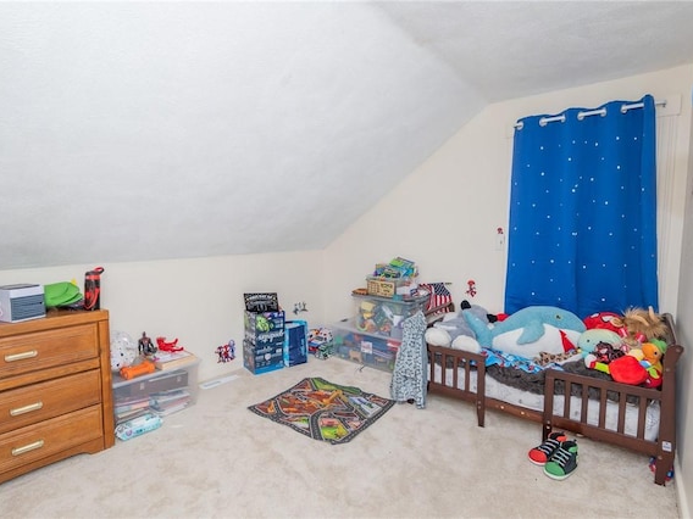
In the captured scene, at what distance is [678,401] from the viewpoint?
2.04 metres

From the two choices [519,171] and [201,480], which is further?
[519,171]

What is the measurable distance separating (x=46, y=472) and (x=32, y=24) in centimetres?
202

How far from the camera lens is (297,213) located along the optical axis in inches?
129

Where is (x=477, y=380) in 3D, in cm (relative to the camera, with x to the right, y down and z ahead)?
(82, 76, 247)

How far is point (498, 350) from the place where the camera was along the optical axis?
8.88 feet

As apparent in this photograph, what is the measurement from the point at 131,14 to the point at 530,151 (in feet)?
8.72

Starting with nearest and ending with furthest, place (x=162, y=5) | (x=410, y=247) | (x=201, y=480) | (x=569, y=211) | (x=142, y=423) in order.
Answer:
(x=162, y=5)
(x=201, y=480)
(x=142, y=423)
(x=569, y=211)
(x=410, y=247)

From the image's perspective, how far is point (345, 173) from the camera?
10.2 feet

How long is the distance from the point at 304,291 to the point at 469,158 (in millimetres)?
2030

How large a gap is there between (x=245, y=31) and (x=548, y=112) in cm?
233

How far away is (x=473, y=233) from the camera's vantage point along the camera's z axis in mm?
3351

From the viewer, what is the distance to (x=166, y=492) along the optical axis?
183 cm

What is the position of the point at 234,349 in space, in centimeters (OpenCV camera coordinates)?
(-96, 77, 339)

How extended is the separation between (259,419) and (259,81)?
1989mm

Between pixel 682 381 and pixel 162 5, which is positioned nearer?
pixel 162 5

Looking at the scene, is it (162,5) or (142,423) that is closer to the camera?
(162,5)

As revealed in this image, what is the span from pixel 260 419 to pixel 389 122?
2187mm

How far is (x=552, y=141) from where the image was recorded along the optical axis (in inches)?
114

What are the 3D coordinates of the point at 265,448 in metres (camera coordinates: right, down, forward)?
(-0.45, 1.05, 2.18)

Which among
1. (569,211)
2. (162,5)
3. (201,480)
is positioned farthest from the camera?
(569,211)

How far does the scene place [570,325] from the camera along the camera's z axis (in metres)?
2.57

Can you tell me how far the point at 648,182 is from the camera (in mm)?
2532
